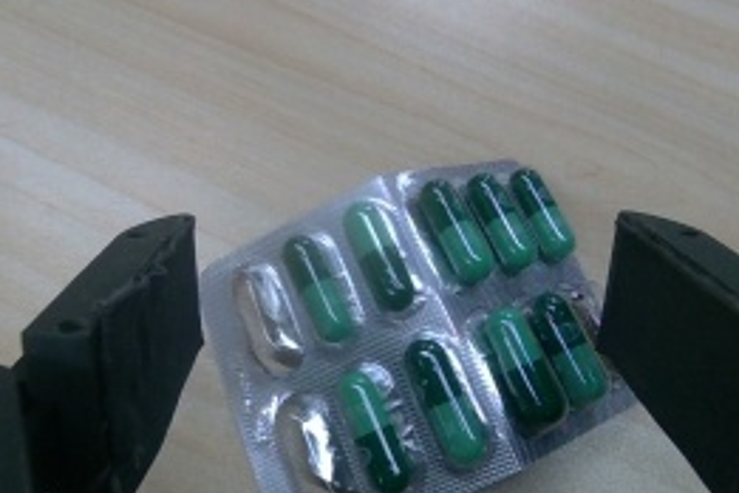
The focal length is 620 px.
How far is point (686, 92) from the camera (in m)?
0.16
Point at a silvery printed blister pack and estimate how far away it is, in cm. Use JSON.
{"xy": [400, 315], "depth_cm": 10.8}
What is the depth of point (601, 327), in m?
0.11
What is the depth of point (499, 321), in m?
0.11
